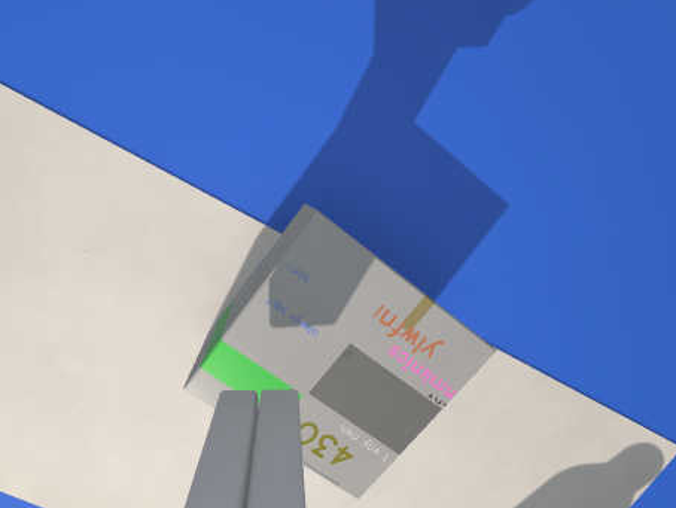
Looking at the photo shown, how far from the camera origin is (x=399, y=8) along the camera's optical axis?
206 millimetres

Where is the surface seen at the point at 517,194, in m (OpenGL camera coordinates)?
(0.095, 0.031, -0.232)

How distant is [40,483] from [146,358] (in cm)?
11.3

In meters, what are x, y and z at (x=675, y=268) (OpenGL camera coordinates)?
(0.192, -0.011, -0.256)

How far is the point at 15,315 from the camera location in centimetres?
19.5

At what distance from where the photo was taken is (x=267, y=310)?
0.150 meters

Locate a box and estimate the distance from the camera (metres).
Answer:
(340,350), 0.158 metres

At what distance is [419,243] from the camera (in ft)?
0.748

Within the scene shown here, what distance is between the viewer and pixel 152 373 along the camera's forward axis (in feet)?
0.700

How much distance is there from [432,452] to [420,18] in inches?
9.72

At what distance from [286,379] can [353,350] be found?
3.0cm

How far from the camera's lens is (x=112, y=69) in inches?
7.38

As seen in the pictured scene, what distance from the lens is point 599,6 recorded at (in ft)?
0.731

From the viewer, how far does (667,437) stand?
277 millimetres

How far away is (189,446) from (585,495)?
26.5 centimetres
